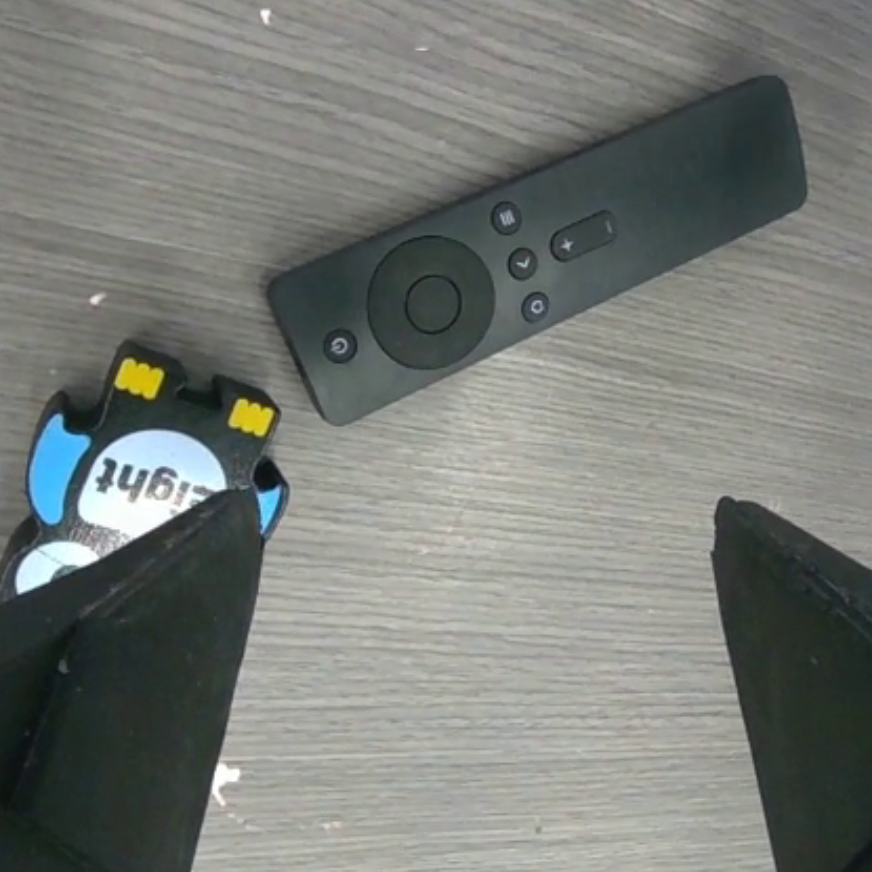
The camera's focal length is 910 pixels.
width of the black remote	3.7 cm
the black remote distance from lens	21.7 cm
